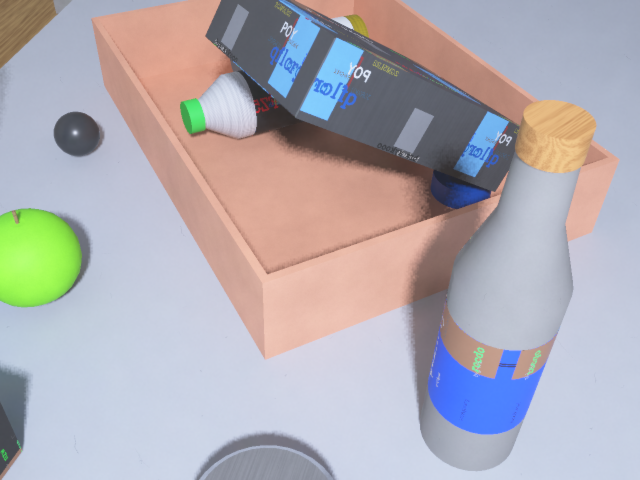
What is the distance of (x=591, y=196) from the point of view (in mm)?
566

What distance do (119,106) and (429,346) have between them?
0.396 m

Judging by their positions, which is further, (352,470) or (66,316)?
(66,316)

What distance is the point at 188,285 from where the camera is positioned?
543mm

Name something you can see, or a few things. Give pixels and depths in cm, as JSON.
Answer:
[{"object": "box", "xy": [364, 89], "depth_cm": 47.2}, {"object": "bottle", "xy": [507, 296], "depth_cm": 34.0}]

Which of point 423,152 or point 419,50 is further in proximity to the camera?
point 419,50

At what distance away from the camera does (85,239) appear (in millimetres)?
577

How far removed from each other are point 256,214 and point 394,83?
0.586 ft

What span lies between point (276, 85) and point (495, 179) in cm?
20.9

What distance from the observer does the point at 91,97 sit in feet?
2.405

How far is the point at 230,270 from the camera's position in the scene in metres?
0.505

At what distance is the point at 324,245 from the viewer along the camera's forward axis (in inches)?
22.67

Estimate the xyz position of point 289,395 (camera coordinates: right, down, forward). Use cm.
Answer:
(-2.0, 10.2, 47.2)

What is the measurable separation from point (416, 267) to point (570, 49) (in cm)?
46.8

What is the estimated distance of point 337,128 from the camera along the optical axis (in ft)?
1.570

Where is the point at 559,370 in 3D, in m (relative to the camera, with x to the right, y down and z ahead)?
(0.164, 0.090, 0.494)

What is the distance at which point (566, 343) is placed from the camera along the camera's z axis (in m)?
0.512

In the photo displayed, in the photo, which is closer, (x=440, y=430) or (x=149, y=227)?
(x=440, y=430)
